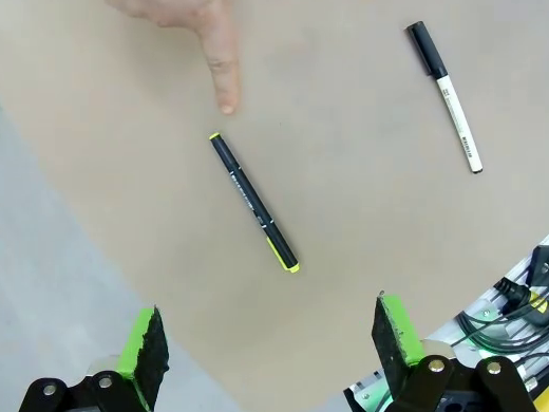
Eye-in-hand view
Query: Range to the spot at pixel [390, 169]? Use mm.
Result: 311 millimetres
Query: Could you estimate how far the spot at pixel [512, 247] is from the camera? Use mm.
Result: 320 millimetres
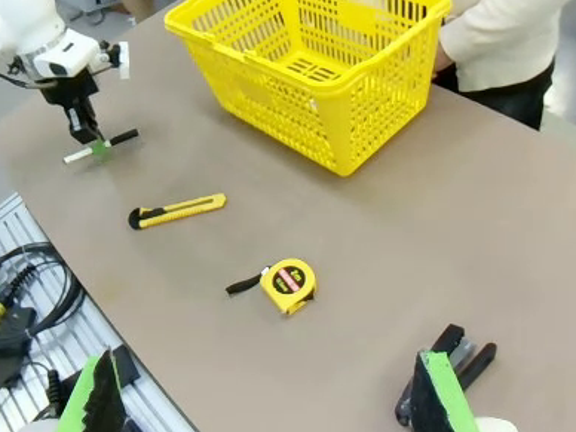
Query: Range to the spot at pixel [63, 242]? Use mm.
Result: 757 millimetres
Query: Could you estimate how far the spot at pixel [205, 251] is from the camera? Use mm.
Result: 696 millimetres
